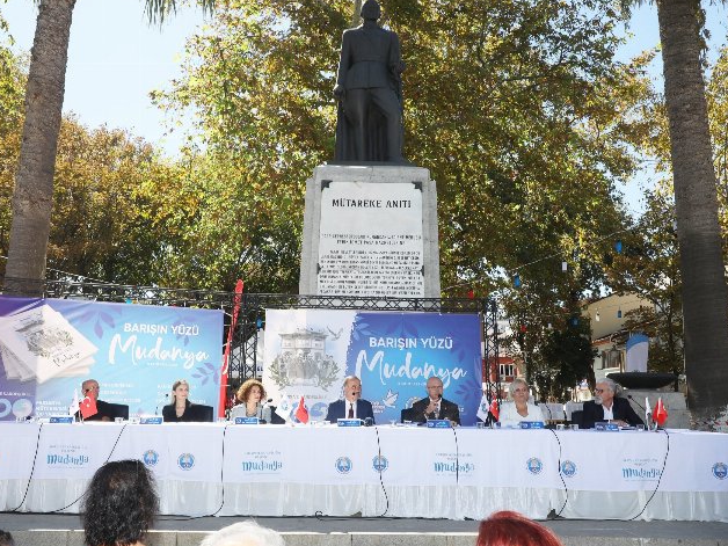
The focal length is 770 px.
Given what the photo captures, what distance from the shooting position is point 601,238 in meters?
25.8

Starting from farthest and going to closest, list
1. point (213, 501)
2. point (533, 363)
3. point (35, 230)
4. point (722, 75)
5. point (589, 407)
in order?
point (533, 363)
point (722, 75)
point (35, 230)
point (589, 407)
point (213, 501)

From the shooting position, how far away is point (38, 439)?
793 centimetres

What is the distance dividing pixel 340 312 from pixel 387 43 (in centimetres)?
450

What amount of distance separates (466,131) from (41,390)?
14083 millimetres

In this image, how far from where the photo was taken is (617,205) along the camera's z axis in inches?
1249

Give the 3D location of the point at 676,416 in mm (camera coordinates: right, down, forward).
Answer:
(5580, 2569, 13859)

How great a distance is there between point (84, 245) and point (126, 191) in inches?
107

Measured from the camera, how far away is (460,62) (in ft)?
69.1

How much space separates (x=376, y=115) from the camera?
12491mm

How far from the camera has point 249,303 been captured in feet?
38.5

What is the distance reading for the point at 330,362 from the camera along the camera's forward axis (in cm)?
1113

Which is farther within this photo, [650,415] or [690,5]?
[690,5]

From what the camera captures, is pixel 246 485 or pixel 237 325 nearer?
pixel 246 485

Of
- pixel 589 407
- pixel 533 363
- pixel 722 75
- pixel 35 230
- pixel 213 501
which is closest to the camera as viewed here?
pixel 213 501

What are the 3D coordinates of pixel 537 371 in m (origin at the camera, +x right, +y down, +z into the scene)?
(9.45, 5.37, 42.19)

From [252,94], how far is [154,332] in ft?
37.7

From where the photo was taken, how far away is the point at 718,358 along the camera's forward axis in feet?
38.4

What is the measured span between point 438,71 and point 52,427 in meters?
16.3

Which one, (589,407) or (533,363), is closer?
(589,407)

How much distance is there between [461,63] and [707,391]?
40.0ft

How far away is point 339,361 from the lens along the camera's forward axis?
11.1 metres

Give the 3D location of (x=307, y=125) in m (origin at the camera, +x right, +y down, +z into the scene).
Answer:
(-1.50, -3.91, 20.50)
